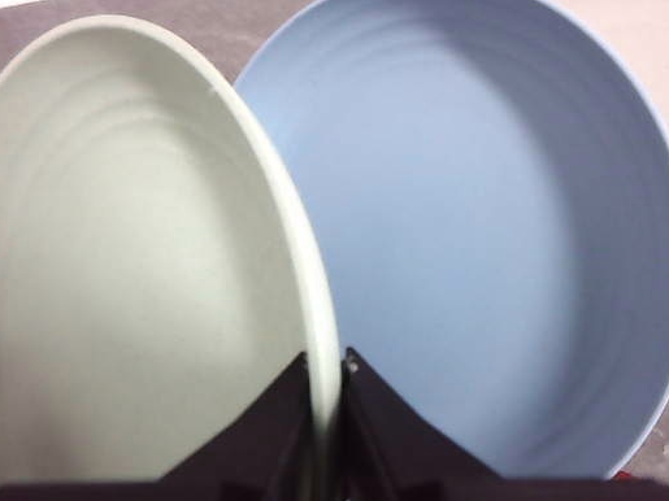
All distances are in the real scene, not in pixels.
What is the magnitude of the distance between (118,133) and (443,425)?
0.490 feet

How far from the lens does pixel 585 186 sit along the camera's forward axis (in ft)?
0.58

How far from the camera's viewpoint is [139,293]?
6.98 inches

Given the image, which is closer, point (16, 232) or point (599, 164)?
point (599, 164)

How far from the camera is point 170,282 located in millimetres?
170

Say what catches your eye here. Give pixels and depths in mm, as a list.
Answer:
- blue round plate (489, 222): 204 mm

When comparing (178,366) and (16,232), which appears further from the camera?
(16,232)

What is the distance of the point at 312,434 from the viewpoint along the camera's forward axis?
4.20 inches

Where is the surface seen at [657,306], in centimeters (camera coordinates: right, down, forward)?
(8.8, 1.5, 16.2)

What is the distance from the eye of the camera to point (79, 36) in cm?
15.8

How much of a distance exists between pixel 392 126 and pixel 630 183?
0.292 feet

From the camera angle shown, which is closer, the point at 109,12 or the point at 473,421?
the point at 473,421

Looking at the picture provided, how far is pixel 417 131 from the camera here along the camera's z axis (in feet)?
0.71

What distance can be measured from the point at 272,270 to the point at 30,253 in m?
0.10

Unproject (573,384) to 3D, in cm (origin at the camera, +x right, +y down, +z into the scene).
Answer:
(7.3, 4.1, 18.3)

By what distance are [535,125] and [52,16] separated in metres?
0.40

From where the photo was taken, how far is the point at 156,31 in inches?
5.63

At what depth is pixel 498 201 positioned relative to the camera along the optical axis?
0.20 metres
